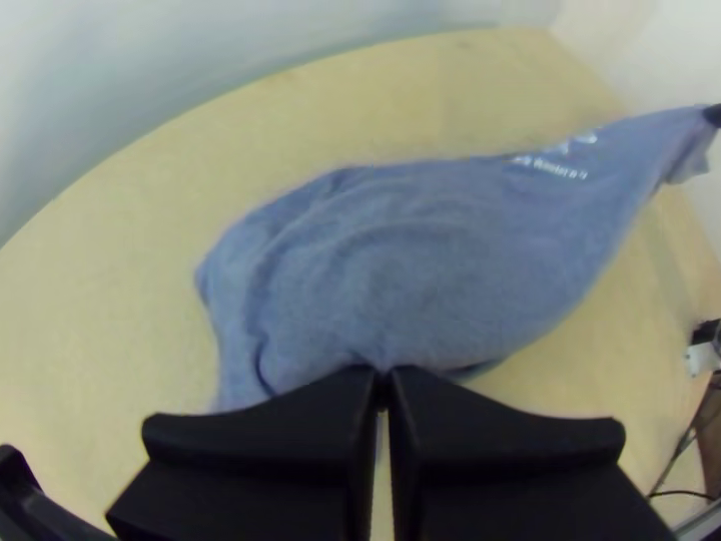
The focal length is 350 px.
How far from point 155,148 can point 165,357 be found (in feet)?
0.790

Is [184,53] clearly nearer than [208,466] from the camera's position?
No

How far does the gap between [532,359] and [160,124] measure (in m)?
0.611

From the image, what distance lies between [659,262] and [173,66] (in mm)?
787

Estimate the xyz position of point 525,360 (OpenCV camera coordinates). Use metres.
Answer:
(0.167, 0.092, 0.316)

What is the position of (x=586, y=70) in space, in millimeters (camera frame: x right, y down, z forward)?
(470, -431, 526)

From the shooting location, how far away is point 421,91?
1.358 feet

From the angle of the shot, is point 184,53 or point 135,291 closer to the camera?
point 135,291

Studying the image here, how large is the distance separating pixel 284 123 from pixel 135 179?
0.614 ft

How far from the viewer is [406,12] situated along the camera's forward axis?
0.521m

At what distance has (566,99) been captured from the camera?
18.42 inches

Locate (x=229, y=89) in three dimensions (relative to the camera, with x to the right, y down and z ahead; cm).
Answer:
(-21.8, -29.6, 48.4)

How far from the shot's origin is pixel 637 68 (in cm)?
63.9

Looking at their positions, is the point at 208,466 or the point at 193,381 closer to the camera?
the point at 208,466

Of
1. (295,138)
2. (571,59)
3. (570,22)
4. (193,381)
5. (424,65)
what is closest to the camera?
(193,381)

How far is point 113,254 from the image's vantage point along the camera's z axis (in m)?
0.297

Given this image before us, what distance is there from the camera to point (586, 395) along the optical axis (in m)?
0.311

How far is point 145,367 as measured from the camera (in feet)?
0.886

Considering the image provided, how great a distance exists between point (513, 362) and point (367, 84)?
14.83 inches

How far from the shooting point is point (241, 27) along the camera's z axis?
39.3 cm

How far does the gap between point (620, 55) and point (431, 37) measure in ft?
2.369

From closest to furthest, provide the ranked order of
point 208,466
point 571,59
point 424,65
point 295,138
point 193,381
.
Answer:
point 208,466
point 193,381
point 295,138
point 424,65
point 571,59

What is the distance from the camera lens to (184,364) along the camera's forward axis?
0.909 feet
